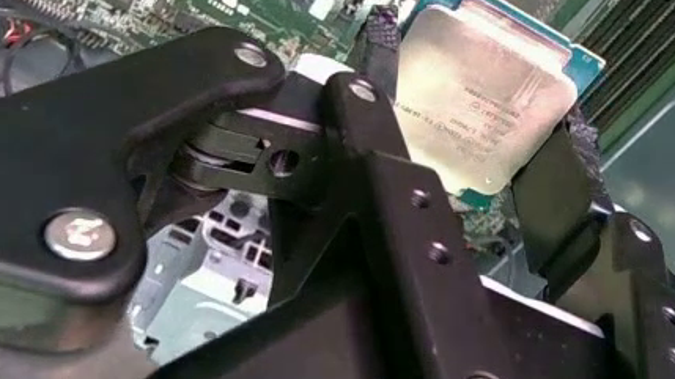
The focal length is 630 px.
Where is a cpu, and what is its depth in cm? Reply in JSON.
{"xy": [494, 110], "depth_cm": 14.7}
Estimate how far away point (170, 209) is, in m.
0.096
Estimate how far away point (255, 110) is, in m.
0.100
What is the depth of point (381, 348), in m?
0.070
